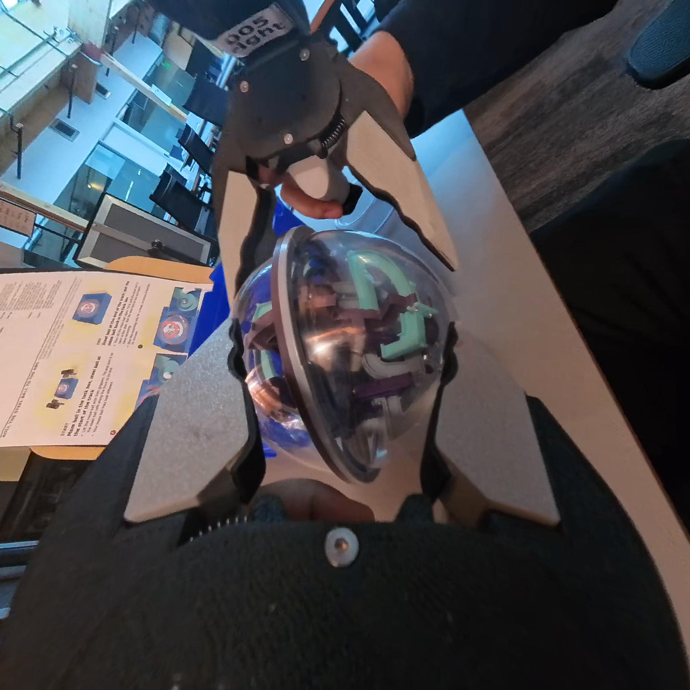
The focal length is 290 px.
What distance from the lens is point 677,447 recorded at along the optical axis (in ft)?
0.872

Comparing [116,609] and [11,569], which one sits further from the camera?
[11,569]

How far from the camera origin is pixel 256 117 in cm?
17.6

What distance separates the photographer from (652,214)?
0.289 m

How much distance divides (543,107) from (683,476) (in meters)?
1.447

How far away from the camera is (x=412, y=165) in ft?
0.526

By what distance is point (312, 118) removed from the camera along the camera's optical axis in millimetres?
167

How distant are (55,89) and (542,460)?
8287 mm

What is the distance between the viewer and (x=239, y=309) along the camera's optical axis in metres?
0.160

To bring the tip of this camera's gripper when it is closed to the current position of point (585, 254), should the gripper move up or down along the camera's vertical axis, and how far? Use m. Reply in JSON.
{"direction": "up", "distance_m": 0.089}

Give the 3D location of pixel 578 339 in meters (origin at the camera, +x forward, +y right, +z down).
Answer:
(0.175, 0.142, -0.004)

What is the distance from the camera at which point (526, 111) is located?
118.0 centimetres

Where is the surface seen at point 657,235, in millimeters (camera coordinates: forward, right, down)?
(285, 307, -108)

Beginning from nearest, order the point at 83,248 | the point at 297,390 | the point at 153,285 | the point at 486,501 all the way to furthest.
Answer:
the point at 486,501
the point at 297,390
the point at 153,285
the point at 83,248

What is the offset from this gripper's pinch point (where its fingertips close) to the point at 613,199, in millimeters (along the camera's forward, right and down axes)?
(165, 295, -144)

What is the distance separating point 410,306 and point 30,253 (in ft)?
24.103

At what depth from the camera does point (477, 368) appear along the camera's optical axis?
0.097 meters

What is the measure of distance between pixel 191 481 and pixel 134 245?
1.042 meters

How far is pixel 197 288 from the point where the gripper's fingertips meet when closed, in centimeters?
46.2

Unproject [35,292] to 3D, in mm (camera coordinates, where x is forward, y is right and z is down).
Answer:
(468, -500, -85)

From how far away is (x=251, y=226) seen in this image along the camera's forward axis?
19.3 cm

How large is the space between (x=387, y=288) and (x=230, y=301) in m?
0.121

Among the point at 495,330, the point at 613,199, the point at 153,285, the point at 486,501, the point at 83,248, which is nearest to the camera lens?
the point at 486,501

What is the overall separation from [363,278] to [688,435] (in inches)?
13.58

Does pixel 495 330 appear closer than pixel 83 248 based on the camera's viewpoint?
Yes

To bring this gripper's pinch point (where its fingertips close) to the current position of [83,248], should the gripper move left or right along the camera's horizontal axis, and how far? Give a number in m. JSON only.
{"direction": "left", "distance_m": 0.699}
